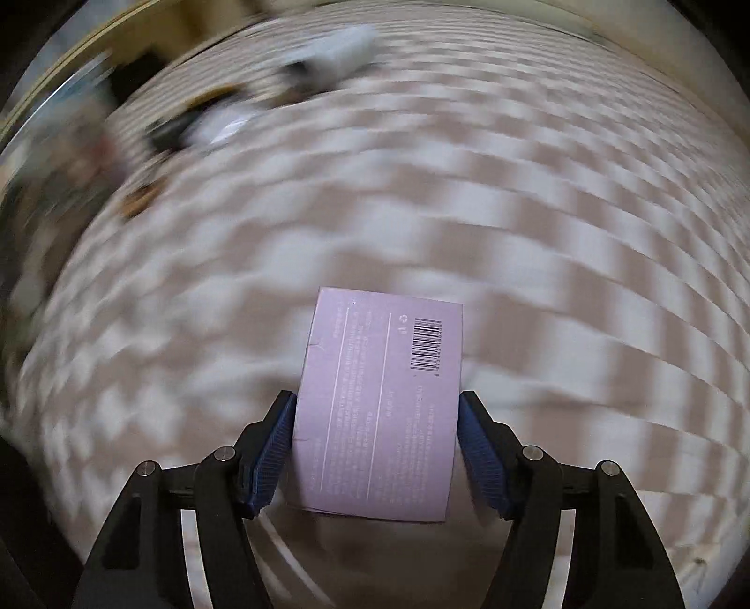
Q1. Camera distance of the lilac card, in millimeters? Tell me briefly.
A1. About 107 millimeters.

Q2. 45 millimeters wide hole, the lilac card pass or not
(yes/no)
A2. no

